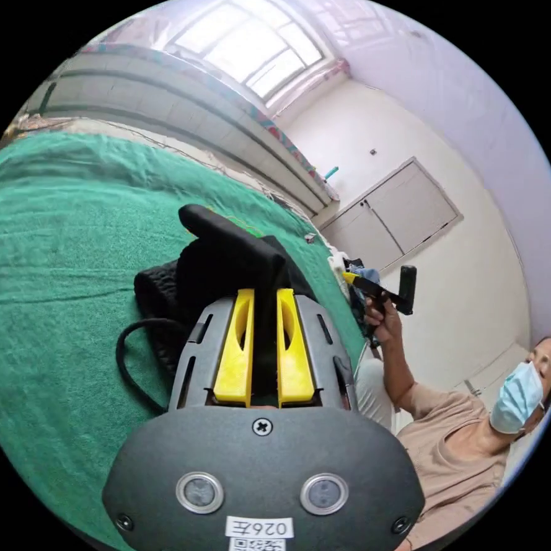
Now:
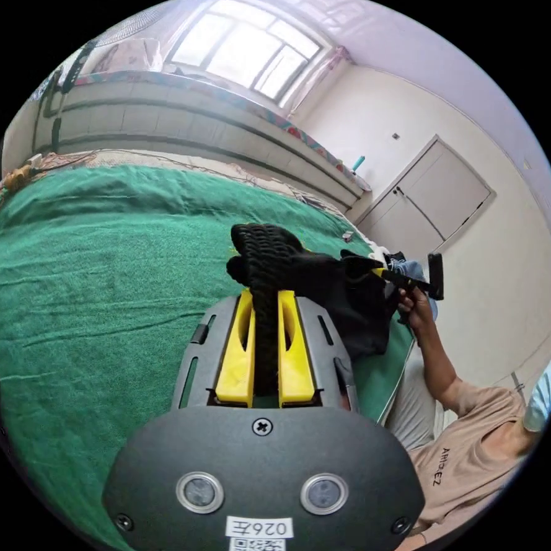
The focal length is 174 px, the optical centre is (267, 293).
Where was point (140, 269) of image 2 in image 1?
[86, 236]
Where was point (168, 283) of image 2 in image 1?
[112, 253]
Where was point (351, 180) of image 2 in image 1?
[321, 187]
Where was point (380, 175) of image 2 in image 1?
[350, 187]
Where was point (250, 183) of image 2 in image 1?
[220, 171]
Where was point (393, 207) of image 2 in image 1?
[358, 218]
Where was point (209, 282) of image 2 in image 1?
[157, 258]
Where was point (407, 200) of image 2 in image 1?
[372, 213]
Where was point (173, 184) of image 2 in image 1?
[140, 158]
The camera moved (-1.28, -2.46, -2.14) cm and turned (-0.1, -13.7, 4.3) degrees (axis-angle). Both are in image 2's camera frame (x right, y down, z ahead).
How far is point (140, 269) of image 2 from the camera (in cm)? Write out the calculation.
Same point in image 1: (86, 236)
Lens distortion: too large to triangulate
Depth ≈ 22.7 cm
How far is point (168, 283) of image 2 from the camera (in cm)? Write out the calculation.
Same point in image 1: (112, 253)
Lens distortion: too large to triangulate
Depth ≈ 24.1 cm
